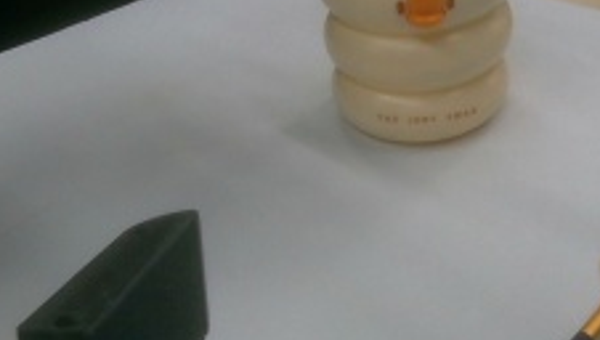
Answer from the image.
Comparing the spot at pixel [322, 320] with the spot at pixel [495, 33], the nearer to the camera is the spot at pixel [322, 320].
The spot at pixel [420, 120] lies at a distance from the spot at pixel [27, 120] of about 266 mm.
The estimated depth of the spot at pixel [22, 208] from the camera is 330 mm.
The spot at pixel [27, 120] sits deeper in the scene than the spot at pixel [319, 144], by 75 mm.
The z-distance from the camera to the spot at pixel [420, 120] is 302 mm.
The distance from the camera to the spot at pixel [176, 91] is 409 mm.
As the crow flies, the spot at pixel [495, 33] to the spot at pixel [322, 320] is 166 mm.
